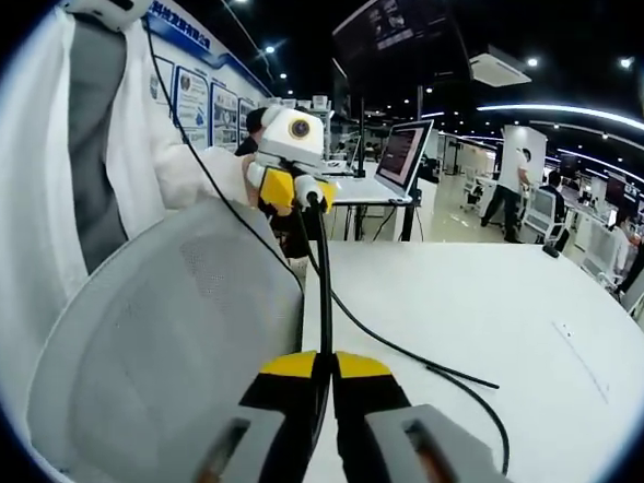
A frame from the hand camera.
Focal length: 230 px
### Which is nearest the camera out of the spot at pixel (x=479, y=273) and the spot at pixel (x=177, y=301)?
The nearer one is the spot at pixel (x=177, y=301).

### The spot at pixel (x=444, y=209) and the spot at pixel (x=395, y=316): which of them is farther from the lens?
Farther: the spot at pixel (x=444, y=209)

### how far away is the spot at pixel (x=236, y=95) from the camera in this shot
Close to 2696 millimeters.

### Tell me the distance from the camera to the spot at pixel (x=227, y=398).
I'd estimate 188 millimeters.

### What is the direct line distance between the spot at pixel (x=479, y=273) and the spot at pixel (x=177, y=301)?
Around 667 millimeters, point to point.

### distance from the spot at pixel (x=444, y=209) to the spot at pixel (x=227, y=398)?
My estimate is 4408 millimeters.

